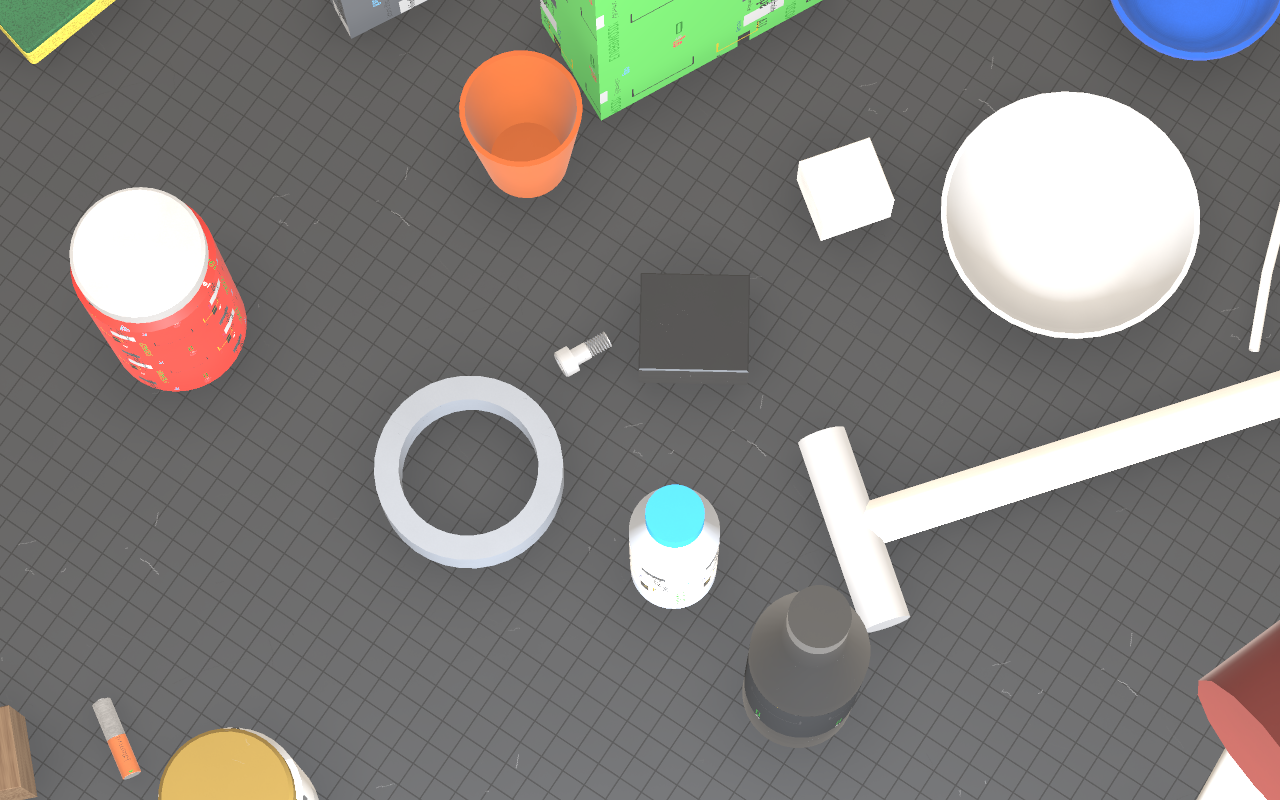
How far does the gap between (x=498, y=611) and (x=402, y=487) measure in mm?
86

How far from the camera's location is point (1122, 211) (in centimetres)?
171.9

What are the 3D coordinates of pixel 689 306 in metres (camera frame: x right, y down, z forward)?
(0.027, -0.051, 1.681)

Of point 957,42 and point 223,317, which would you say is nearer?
point 223,317

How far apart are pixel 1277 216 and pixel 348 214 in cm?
52.1

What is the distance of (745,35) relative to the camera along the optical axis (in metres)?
1.738

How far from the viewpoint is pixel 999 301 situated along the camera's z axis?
1688 millimetres

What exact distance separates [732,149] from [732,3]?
9.4 cm

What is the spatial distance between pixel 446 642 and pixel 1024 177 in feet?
1.363

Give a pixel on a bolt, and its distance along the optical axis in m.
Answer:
[580,353], 1.691 m

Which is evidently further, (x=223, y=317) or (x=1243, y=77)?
(x=1243, y=77)

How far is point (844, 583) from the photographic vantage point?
167.2 cm

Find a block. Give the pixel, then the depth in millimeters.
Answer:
(845, 189), 1693 millimeters

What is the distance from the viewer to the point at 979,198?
67.44 inches

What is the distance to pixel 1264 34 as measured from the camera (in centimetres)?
174.9

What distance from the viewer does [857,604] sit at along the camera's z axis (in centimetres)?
165.0

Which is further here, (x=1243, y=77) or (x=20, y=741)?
(x=1243, y=77)

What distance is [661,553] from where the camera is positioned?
156.2 cm

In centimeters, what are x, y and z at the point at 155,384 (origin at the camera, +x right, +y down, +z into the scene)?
(-26.6, -0.9, 168.5)
